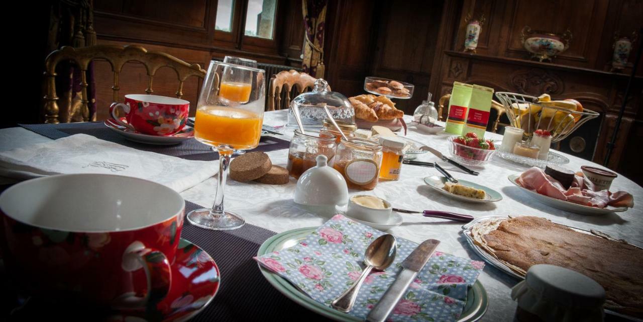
[request] Measure the wine glass with orange juice located at (228, 128) to the red floral bowl saucer located at (148, 138), straight line. Answer in centimeters.
[reply] 31.3 cm.
[request] whats closer to the camera the wine glass with orange juice located at (228, 128) or the wire fruit basket
[reply] The wine glass with orange juice.
[request] How far is the surface at (220, 114) to the wire fruit basket located at (543, 114)? Answer in centimeters.
[reply] 102.5 cm.
[request] How far off is the white dinner plate located at (566, 203) from the surface at (242, 89)? Answer in centimeters.
[reply] 63.9 cm.
[request] quick check: the red floral bowl saucer located at (148, 138) or the surface at (220, 114) closer to cam?
[reply] The surface at (220, 114).
[request] Checking: how far is the white dinner plate located at (566, 203) from my camera right now? Answer in centimeters.
[reply] 107.7 cm.
[request] What distance separates the surface at (0, 81) from the camera? Answer in centimeters.
[reply] 179.0 cm.
[request] Calculate the distance from the surface at (132, 273) to the surface at (0, 81). Answer in centimeters.
[reply] 151.8 cm.
